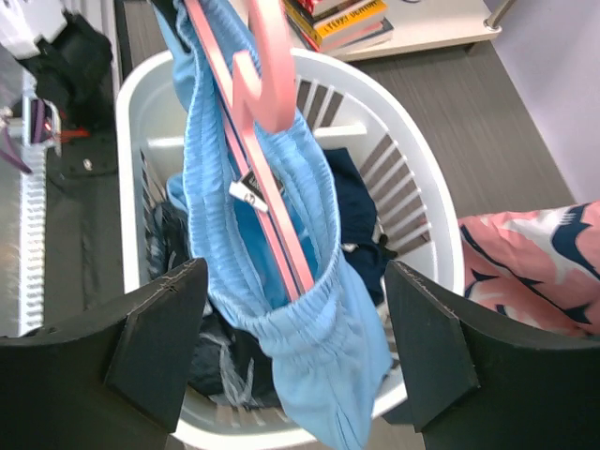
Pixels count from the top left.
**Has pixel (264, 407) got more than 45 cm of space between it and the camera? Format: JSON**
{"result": false}

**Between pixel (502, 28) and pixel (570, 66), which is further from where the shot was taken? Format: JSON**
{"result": "pixel (502, 28)"}

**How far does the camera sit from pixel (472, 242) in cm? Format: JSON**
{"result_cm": 45}

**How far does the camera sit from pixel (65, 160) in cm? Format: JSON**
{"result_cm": 48}

